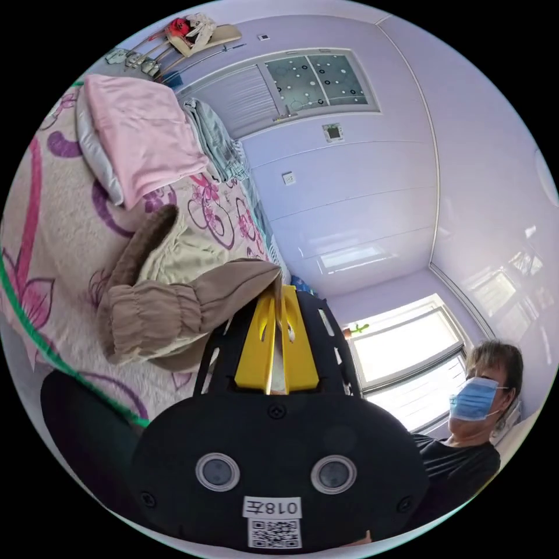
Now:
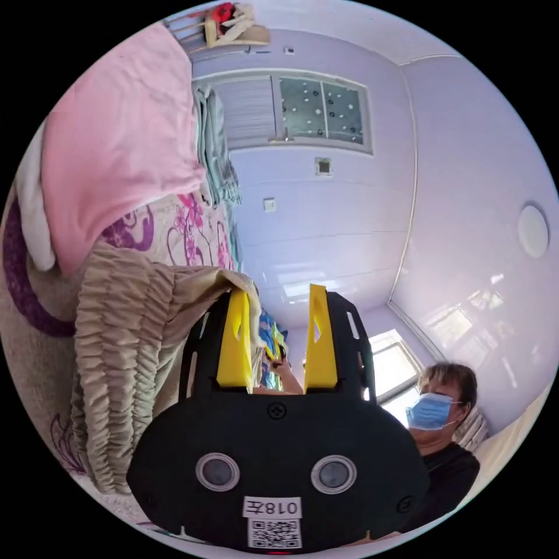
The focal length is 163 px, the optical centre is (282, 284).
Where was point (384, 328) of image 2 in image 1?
[425, 292]
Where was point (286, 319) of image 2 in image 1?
[325, 288]
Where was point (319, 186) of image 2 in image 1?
[333, 152]
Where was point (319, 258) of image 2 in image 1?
[348, 223]
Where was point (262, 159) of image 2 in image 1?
[272, 138]
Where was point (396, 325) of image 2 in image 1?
[438, 289]
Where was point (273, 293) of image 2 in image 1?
[310, 263]
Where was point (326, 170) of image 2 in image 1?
[337, 135]
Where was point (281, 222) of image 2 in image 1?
[304, 193]
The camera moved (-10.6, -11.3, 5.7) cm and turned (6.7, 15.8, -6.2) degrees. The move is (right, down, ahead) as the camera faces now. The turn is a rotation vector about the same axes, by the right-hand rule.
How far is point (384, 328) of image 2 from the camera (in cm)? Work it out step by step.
Same point in image 1: (425, 292)
Lens distortion: too large to triangulate
Depth: about 203.7 cm
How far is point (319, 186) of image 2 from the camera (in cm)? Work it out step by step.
Same point in image 1: (333, 152)
Lens distortion: too large to triangulate
Depth: about 130.2 cm
